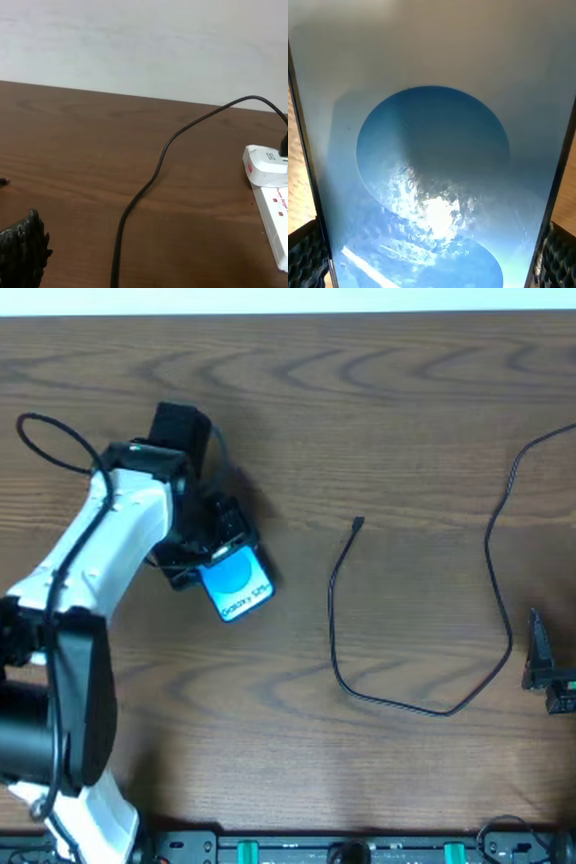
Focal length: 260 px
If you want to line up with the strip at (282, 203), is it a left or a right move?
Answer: Right.
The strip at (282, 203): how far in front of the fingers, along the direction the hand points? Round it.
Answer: 19cm ahead.
